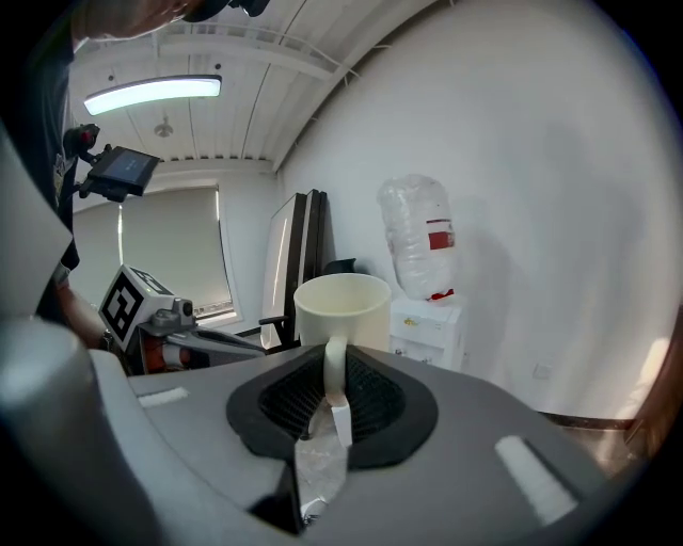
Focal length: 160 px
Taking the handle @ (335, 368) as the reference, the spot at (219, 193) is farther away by one hundred eighty-one centimetres.
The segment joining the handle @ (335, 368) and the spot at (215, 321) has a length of two hundred seventy-one centimetres.
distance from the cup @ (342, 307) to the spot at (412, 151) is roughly one hundred six centimetres
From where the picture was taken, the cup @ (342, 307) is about thirteen centimetres away.
